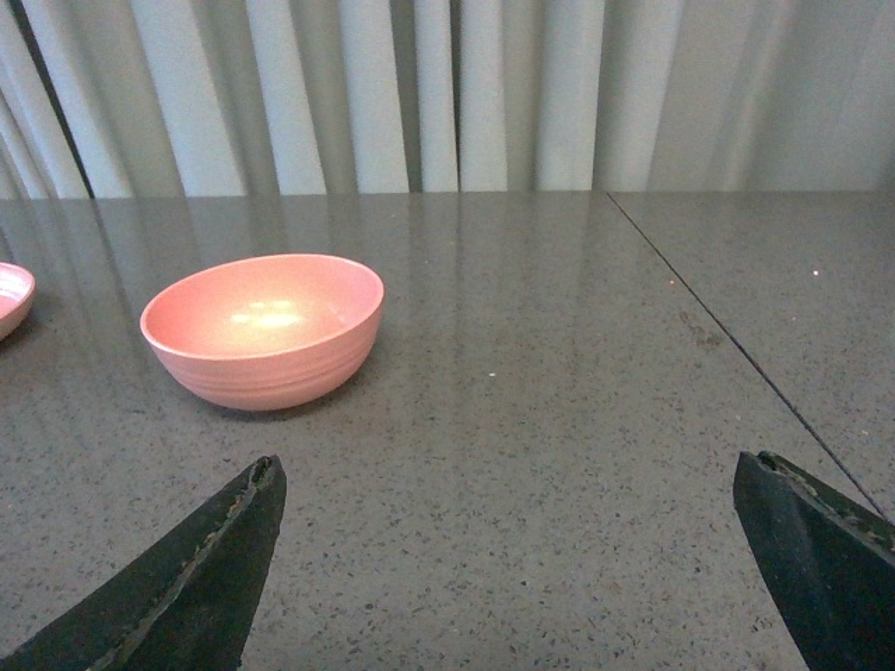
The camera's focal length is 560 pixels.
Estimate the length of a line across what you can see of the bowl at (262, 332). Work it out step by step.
Real size ≈ 11.5 cm
Edges: (151, 346), (379, 320)
Size in pixels = √((379 - 151)² + (346 - 320)²) = 229 px
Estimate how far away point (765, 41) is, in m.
0.650
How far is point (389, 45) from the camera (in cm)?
62.4
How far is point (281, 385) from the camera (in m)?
0.280
